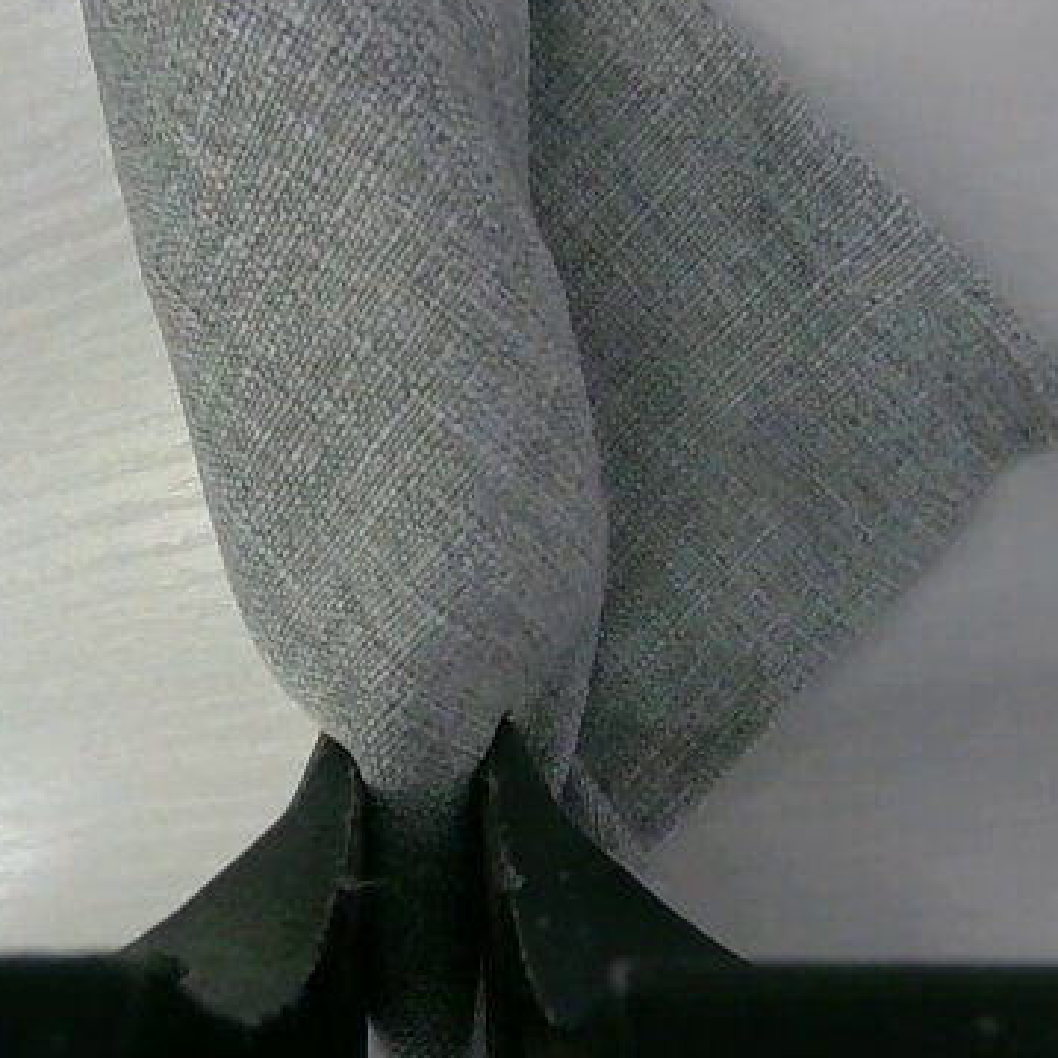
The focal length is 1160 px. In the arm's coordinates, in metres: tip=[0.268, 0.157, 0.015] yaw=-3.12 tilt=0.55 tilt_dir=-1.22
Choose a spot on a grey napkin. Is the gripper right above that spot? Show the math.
Grey napkin: at (590, 393)
Where the gripper would land: (445, 721)
Error right in the picture ≈ 0.018 m
Error up in the picture ≈ 0.047 m
Picture right, in the arm's axes = (cos(yaw), sin(yaw)) = (cos(-3.12), sin(-3.12)) = (-1.000, -0.022)
Picture up, in the arm's axes = (-sin(yaw), cos(yaw)) = (0.022, -1.000)
Move = error right × picture right + error up × picture up = 0.018 × (-1.000, -0.022) + 0.047 × (0.022, -1.000) = (-0.017, -0.047) m
Goal = tip + move = (0.268, 0.157) + (-0.017, -0.047) = (0.251, 0.110) m
Length of the move = √((-0.017)² + (-0.047)²) = 0.050 m
Lined up (within 0.02 m)? 0.050 ≥ 0.02, so no
